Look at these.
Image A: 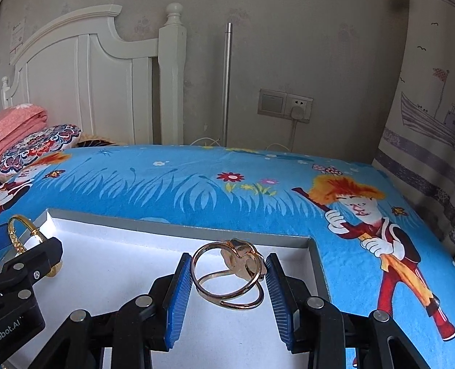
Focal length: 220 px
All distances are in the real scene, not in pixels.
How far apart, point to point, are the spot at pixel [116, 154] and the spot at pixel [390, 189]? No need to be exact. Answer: 54 centimeters.
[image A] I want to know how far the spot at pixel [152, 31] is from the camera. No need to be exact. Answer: 64 centimeters.
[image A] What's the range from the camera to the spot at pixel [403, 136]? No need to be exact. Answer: 38 centimeters.
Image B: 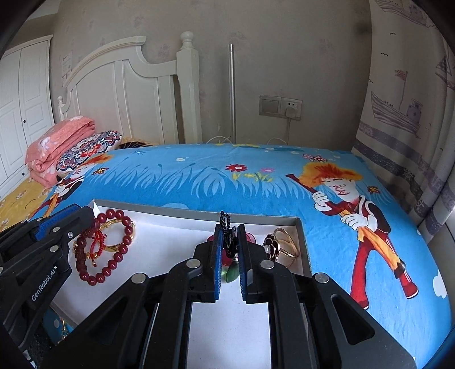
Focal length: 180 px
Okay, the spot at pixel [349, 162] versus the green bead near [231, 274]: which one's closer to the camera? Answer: The green bead near [231, 274].
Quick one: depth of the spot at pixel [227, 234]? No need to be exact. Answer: 11 centimeters.
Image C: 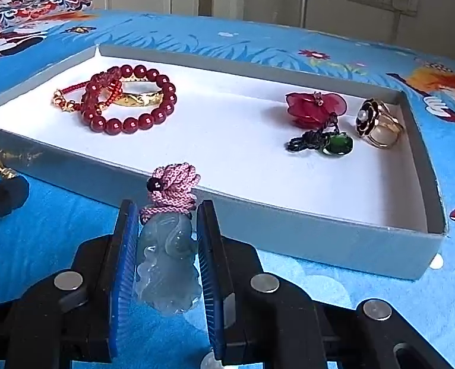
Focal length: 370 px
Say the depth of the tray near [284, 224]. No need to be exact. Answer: 16 centimeters.
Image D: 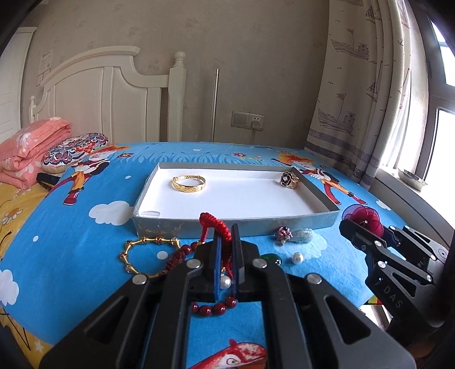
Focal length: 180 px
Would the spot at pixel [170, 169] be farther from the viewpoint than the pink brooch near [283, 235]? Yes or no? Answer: Yes.
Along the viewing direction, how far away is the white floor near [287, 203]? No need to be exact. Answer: 29 centimeters.
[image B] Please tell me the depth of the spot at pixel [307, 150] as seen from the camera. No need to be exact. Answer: 41 centimeters.
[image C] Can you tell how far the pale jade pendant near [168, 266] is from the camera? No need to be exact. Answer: 11 centimeters.
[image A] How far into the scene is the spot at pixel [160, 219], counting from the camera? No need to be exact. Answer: 24 centimeters.
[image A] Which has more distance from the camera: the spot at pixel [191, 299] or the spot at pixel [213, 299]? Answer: The spot at pixel [191, 299].
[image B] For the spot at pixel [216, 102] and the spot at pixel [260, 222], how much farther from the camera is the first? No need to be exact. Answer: 51 centimeters.
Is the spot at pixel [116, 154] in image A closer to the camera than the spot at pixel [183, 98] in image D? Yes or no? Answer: Yes.
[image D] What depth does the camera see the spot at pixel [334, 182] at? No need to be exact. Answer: 41 centimeters.
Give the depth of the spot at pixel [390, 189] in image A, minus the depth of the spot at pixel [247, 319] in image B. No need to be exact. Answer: 24 centimeters.
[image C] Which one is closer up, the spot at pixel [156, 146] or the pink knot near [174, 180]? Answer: The pink knot near [174, 180].
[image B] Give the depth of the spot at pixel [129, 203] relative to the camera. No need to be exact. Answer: 20 centimeters.
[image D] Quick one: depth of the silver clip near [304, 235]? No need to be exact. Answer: 20 centimeters.
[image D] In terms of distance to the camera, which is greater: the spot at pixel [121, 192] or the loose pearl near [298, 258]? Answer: The spot at pixel [121, 192].
